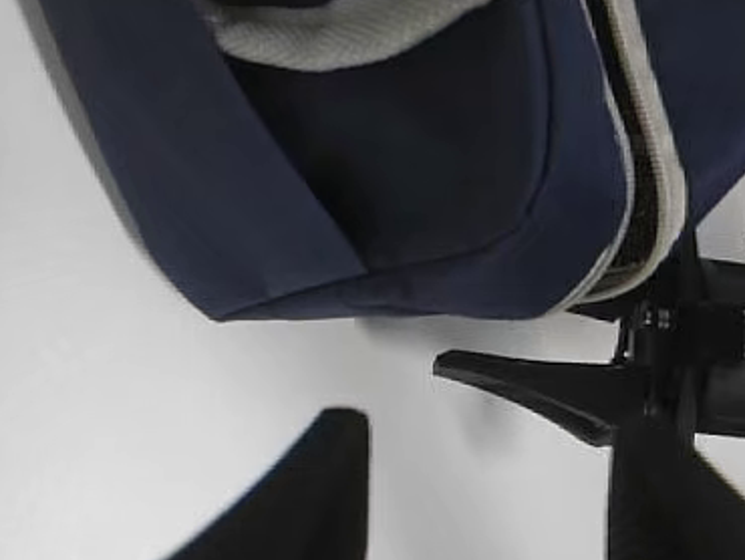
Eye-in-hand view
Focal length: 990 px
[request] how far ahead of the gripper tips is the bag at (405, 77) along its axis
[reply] 10.4 centimeters
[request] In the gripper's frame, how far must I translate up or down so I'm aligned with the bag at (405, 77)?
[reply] 3.5 centimeters up
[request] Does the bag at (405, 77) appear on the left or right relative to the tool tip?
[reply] Left
